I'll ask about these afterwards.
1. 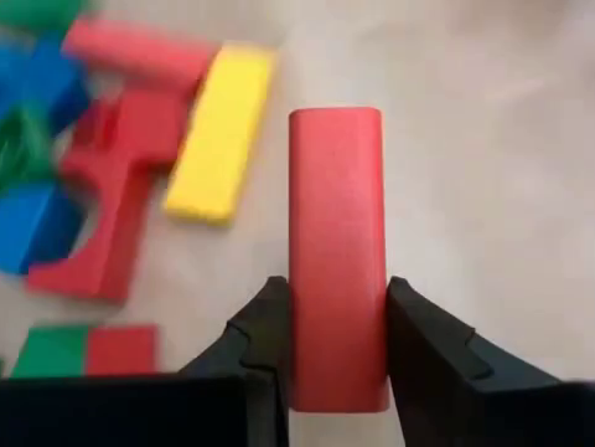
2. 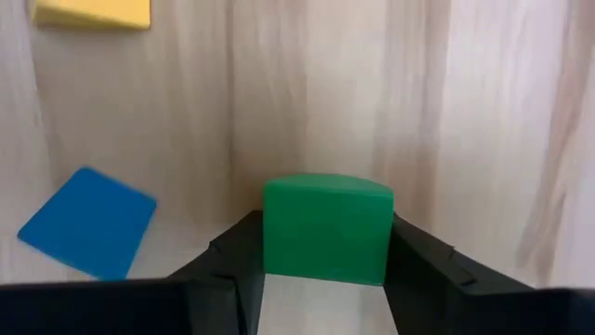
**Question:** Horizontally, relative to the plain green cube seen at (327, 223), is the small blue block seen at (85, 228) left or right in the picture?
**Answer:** left

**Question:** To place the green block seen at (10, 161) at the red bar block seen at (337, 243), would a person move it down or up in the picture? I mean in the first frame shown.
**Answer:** down

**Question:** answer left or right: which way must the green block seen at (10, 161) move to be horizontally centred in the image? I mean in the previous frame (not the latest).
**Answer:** right

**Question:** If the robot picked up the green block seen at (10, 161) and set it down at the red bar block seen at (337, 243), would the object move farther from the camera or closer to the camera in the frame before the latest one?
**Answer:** closer

